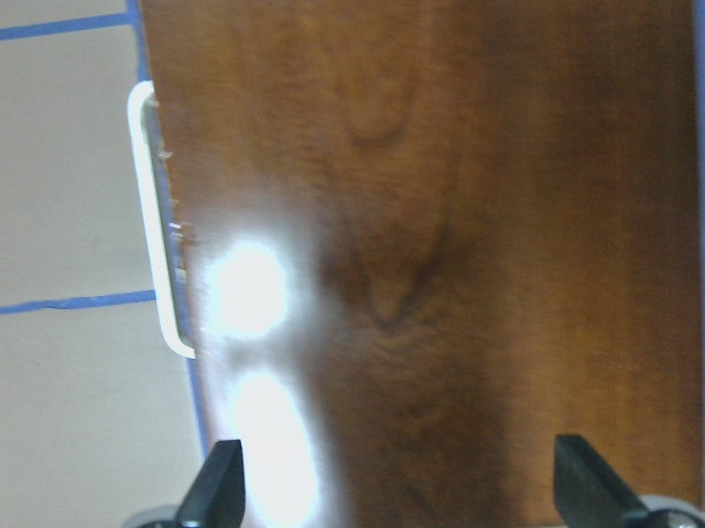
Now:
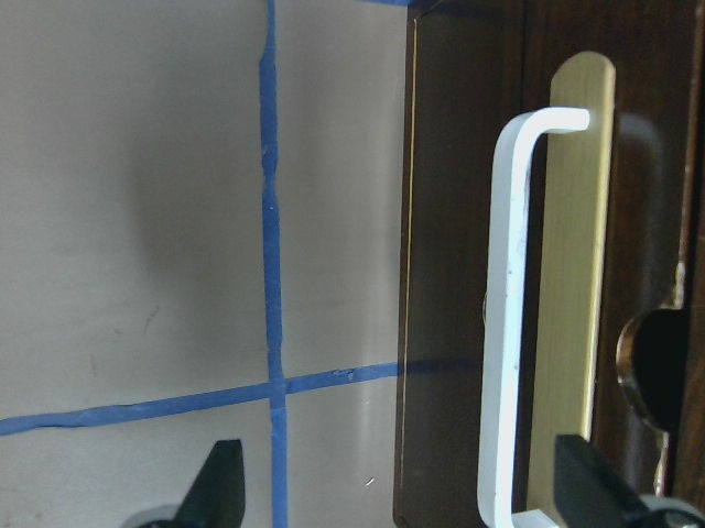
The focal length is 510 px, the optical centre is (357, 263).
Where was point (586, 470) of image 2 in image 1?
on the gripper
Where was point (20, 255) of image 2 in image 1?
[48, 222]
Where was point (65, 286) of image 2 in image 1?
[72, 238]
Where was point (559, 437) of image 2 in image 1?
on the gripper
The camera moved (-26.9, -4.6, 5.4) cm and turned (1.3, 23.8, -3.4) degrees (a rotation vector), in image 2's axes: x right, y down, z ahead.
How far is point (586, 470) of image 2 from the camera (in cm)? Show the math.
Match in image 1: it moves with the camera, so can't triangulate
Estimated depth: about 12.4 cm
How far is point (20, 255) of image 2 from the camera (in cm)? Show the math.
Match in image 1: (48, 222)
Lens distortion: small
Corrected for the turn = (48, 222) rotated by (-1.3, -23.8, 3.4) degrees = (-365, 181)
Disparity in x = -365 - 20 = -385 px
Pixels from centre = -365 - 357 = -722 px
Depth = (focal length * move right - pixels from centre * move ahead) / disparity = (510 * (-26.9) - (-722) * 5.4) / (-385) = (-13719 - (-3898.8)) / (-385) = -9820.2 / (-385) = 25.5 cm
